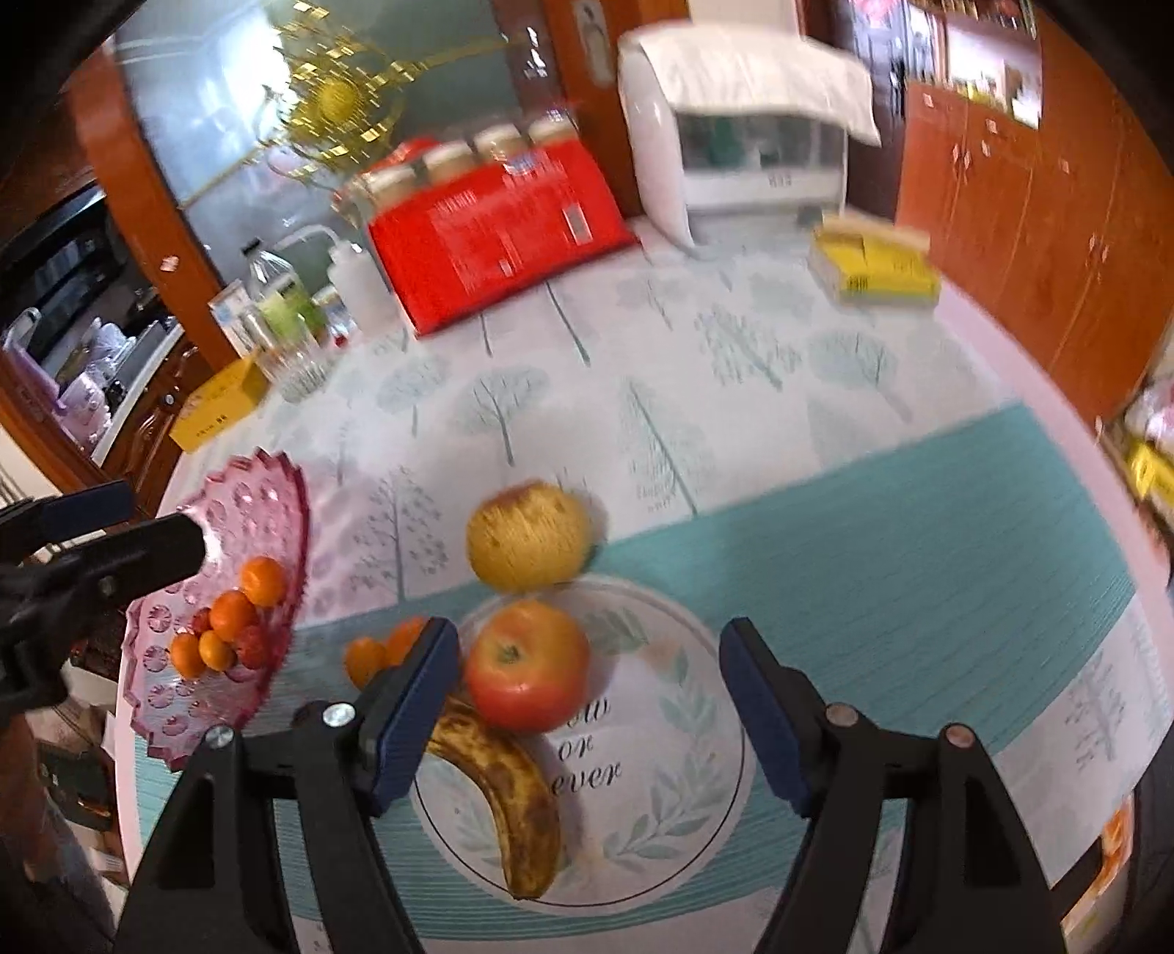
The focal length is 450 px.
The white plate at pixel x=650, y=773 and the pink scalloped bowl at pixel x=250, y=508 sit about 15.2 in from each other.
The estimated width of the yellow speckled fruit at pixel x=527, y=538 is 2.8 in.
